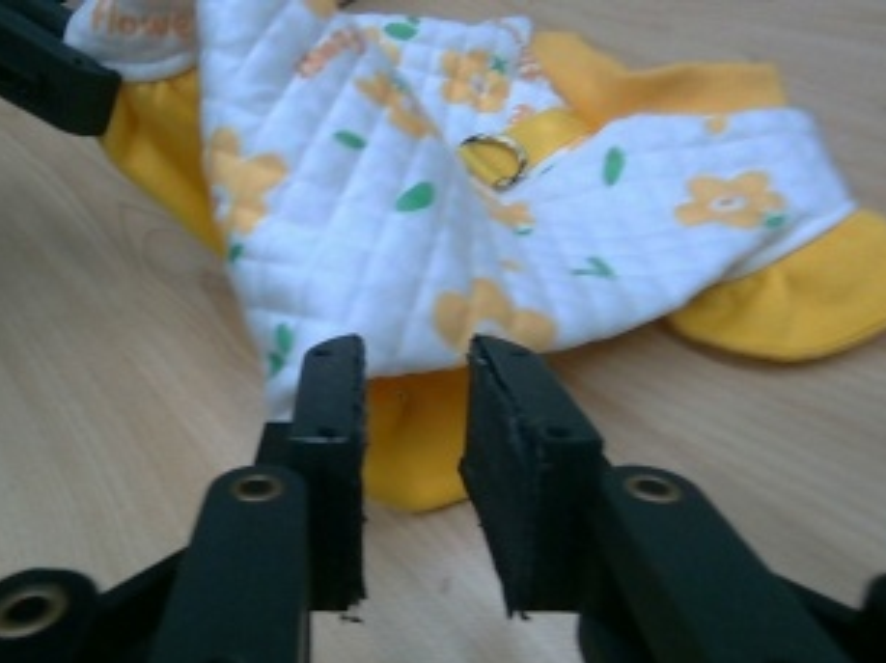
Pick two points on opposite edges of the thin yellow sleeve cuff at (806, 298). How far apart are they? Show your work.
True size ~ 2.8 cm
Opposite edges: (785, 259), (834, 351)
Size in pixels = sqrt((834 - 785)**2 + (351 - 259)**2) = 104 px
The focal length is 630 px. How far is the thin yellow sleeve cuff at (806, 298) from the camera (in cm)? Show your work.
Distance from the camera = focal length * true size / size in pixels = 630 * 2.8 / 104 = 17.0 cm
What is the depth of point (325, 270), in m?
0.132
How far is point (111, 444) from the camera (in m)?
0.193
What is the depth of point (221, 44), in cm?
15.6
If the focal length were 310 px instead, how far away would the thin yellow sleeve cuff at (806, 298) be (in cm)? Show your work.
Distance from the camera = focal length * true size / size in pixels = 310 * 2.8 / 104 = 8.3 cm
